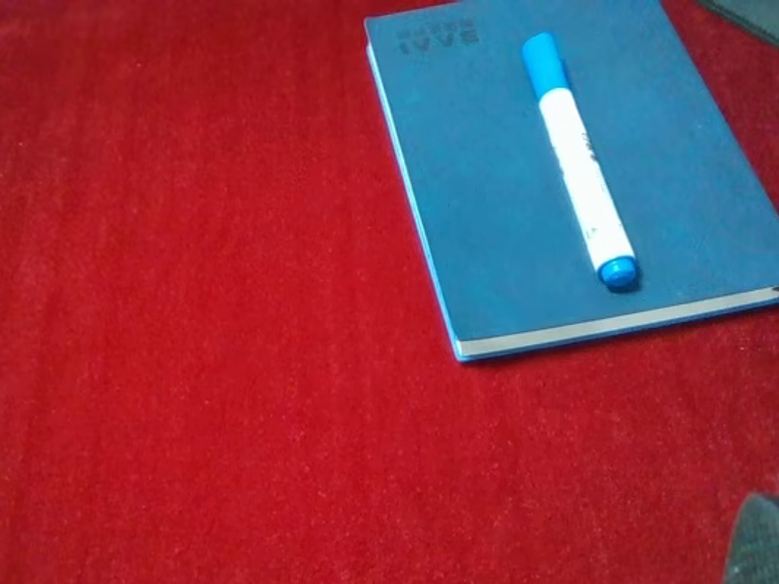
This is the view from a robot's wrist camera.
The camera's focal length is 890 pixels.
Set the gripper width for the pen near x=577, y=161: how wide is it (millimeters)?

That'd be about 15 millimeters.

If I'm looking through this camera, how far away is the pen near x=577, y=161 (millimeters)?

It's 399 millimeters away.

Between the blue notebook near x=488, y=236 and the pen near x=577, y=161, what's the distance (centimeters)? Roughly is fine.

Roughly 5 centimeters in a straight line.

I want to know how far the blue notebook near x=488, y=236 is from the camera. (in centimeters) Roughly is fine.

The camera is 40 centimeters from the blue notebook near x=488, y=236.

